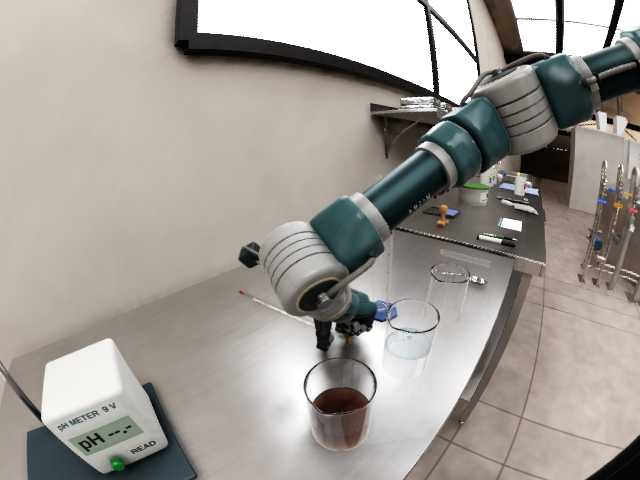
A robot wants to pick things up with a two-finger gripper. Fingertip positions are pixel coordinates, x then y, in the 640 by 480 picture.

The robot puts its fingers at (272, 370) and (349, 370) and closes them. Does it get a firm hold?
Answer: No

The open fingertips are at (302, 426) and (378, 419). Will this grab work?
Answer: Yes

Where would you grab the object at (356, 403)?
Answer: [[302, 422], [379, 420]]

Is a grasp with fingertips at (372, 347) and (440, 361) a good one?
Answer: No

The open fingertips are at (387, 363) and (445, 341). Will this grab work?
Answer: No

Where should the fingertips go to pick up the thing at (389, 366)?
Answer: [[378, 336], [436, 349]]

